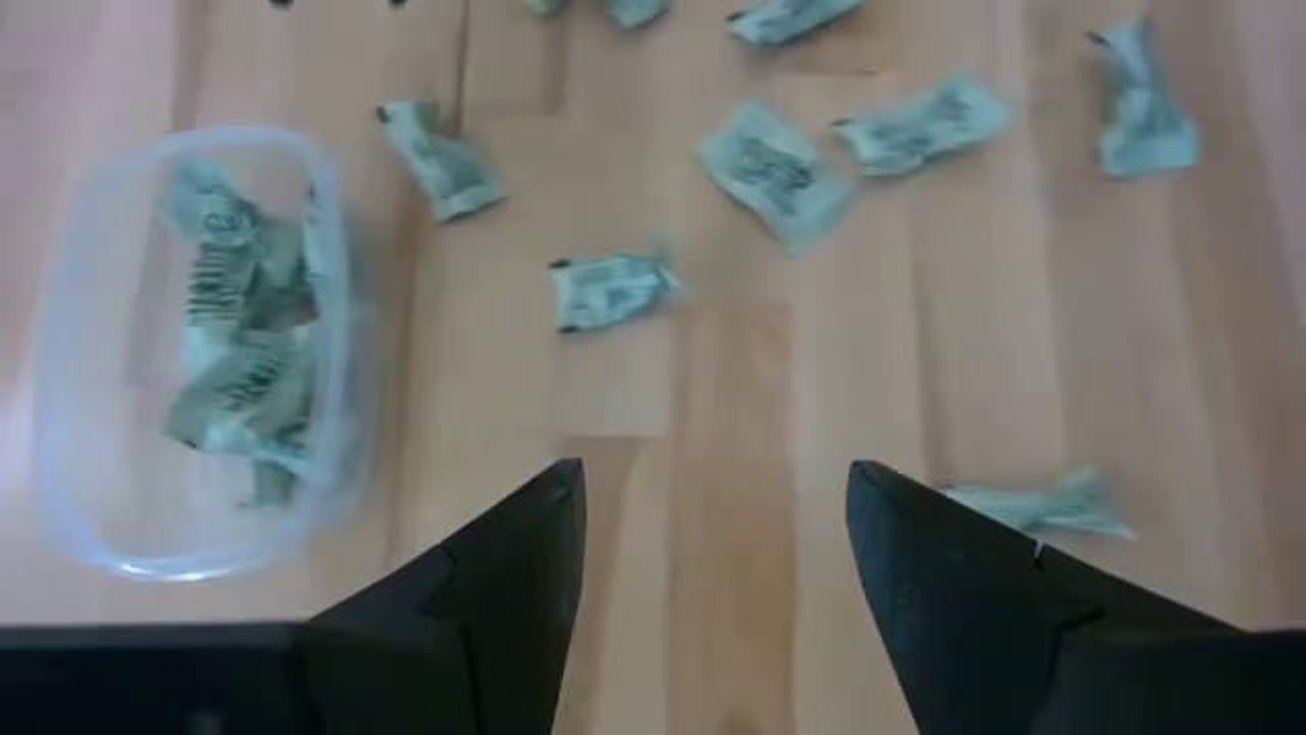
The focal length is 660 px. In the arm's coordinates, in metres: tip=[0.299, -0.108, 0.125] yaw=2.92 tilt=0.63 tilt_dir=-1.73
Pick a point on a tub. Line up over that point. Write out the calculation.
Tub: pixel (194, 350)
Spot straight below the gripper: (707, 527)
Gap right in the image ≈ -0.172 m
Gap up in the image ≈ 0.057 m
Image right, in the arm's axes = (cos(yaw), sin(yaw)) = (cos(2.92), sin(2.92)) = (-0.976, 0.220)
Image up, in the arm's axes = (-sin(yaw), cos(yaw)) = (-0.220, -0.976)
Move = gap right · image right + gap up · image up = -0.172 · (-0.976, 0.220) + 0.057 · (-0.220, -0.976) = (0.155, -0.093) m
Goal = tip + move = (0.299, -0.108) + (0.155, -0.093) = (0.454, -0.201) m
Length of the move = √(0.155² + (-0.093)²) = 0.181 m
Lined up before moving (within 0.02 m)? 0.181 ≥ 0.02, so no
